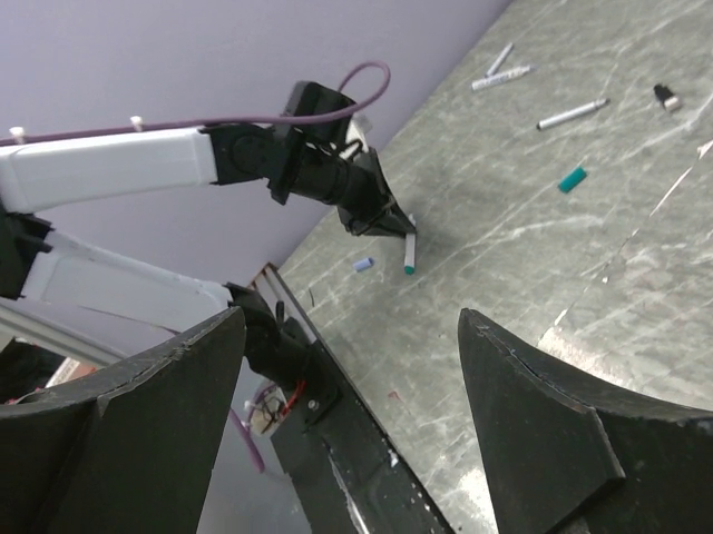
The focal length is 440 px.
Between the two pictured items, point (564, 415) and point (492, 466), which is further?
point (492, 466)

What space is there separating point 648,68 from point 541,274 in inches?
11.54

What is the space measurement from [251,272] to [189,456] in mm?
761

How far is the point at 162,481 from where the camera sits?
90mm

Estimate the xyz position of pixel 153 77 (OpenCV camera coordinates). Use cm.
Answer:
(-31.9, -28.3, 65.4)

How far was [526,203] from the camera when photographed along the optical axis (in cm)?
51.6

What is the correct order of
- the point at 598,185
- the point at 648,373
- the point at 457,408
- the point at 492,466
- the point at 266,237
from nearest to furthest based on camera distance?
the point at 492,466 < the point at 648,373 < the point at 457,408 < the point at 598,185 < the point at 266,237

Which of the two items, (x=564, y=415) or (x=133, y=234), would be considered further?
(x=133, y=234)

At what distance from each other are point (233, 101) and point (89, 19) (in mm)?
214

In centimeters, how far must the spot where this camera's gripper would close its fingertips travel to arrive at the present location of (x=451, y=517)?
30.9

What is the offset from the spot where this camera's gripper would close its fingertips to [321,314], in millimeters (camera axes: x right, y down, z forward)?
(-60, 56, 506)

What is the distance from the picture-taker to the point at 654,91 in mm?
478

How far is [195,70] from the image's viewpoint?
0.674 metres

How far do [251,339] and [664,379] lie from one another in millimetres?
405

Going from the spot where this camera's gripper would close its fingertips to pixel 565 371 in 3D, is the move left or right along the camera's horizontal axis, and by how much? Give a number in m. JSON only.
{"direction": "right", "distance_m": 0.047}

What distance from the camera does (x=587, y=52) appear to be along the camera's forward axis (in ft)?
1.962

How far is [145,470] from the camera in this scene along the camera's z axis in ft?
0.273

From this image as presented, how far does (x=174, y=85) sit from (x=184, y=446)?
700 millimetres

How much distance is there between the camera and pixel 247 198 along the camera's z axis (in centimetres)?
78.5

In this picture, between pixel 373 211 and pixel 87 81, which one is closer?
pixel 373 211

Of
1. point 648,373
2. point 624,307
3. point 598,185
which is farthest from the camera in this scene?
point 598,185

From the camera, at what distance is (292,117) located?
450mm

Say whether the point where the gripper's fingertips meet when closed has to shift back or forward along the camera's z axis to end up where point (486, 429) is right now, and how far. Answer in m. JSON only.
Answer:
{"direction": "back", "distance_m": 0.035}

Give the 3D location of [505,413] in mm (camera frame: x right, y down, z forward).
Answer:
(32, 34, 98)

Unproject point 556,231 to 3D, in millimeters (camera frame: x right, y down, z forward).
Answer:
(205, -35, 466)

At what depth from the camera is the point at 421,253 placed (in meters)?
0.588

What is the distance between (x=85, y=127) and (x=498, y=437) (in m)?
0.739
